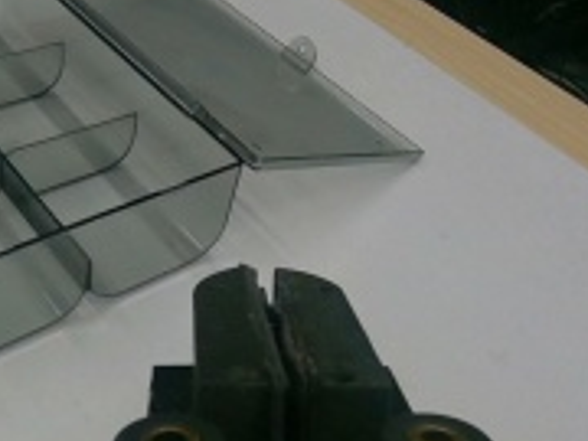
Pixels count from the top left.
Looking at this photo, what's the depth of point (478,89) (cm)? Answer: roughly 44.9 cm
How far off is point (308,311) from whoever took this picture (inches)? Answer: roughly 3.7 in
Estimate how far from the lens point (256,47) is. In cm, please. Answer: roughly 39.1 cm
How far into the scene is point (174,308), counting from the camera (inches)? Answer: roughly 9.7 in
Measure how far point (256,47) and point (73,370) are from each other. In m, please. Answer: roughly 0.228 m
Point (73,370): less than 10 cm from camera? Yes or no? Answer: no
